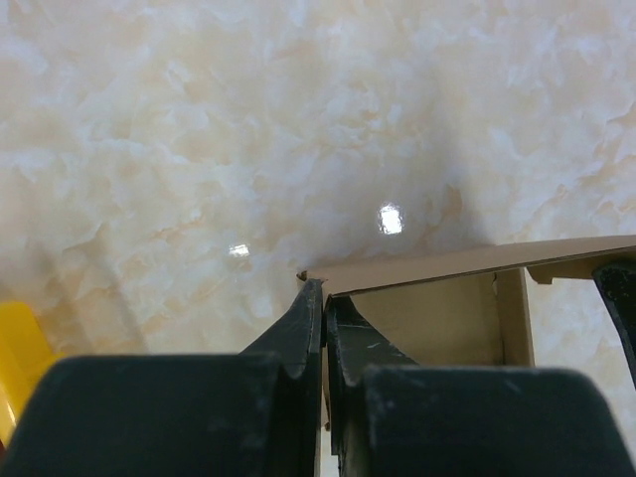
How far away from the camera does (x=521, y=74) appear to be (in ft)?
0.819

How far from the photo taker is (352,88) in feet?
0.770

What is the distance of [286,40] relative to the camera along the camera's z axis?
22.9 centimetres

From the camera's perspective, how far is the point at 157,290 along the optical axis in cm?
22.3

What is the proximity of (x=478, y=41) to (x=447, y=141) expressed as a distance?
2.67 inches

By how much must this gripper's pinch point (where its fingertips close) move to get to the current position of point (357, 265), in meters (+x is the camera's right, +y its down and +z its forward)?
(0.019, -0.003, 0.082)

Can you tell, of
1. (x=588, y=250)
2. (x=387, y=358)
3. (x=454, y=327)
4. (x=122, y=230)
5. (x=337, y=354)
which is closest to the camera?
(x=387, y=358)

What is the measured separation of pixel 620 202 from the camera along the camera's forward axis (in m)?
0.262

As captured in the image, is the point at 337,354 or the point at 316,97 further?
the point at 316,97

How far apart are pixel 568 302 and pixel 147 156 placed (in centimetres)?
28.3

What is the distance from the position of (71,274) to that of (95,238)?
0.079ft

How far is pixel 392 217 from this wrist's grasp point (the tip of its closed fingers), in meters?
0.106

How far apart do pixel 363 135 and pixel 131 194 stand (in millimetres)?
139

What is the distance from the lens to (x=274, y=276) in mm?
232

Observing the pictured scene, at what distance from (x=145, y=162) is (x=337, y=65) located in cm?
12.6

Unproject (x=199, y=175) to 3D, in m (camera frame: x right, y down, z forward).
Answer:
(-0.072, -0.037, 0.224)

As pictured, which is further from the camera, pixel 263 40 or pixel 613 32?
pixel 613 32

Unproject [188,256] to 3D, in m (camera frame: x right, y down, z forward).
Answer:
(-0.078, 0.010, 0.225)

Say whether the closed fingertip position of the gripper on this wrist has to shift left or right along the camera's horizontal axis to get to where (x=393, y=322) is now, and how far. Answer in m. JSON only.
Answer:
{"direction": "right", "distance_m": 0.042}

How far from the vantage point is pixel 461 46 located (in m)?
0.244

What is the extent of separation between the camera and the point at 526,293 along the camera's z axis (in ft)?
0.813

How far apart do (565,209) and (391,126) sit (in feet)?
0.431

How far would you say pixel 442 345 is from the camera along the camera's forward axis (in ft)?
0.806

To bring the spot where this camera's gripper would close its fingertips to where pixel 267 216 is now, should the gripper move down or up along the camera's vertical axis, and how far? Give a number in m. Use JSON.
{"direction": "up", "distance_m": 0.033}

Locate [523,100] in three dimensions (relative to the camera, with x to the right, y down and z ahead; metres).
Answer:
(0.130, -0.090, 0.250)

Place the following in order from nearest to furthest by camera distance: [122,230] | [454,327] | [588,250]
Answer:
[588,250] < [122,230] < [454,327]

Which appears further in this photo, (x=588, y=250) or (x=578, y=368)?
(x=578, y=368)
